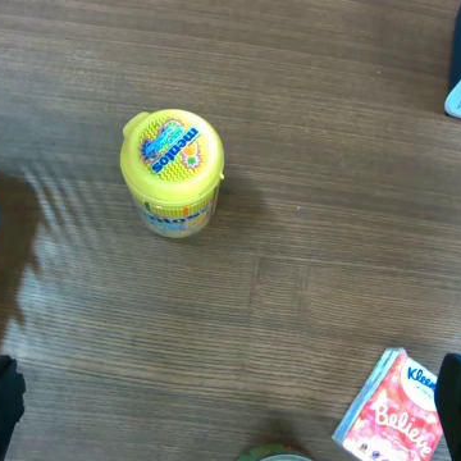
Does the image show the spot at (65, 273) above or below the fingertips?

Above.

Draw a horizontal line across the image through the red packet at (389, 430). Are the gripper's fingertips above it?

Yes.

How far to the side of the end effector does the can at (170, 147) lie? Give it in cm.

Left 3.1 cm.

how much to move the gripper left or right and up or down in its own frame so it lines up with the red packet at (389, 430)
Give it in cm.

Right 9.9 cm, down 14.9 cm.

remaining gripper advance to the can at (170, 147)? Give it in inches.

5.8 in.

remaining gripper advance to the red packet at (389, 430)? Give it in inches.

4.0 in.

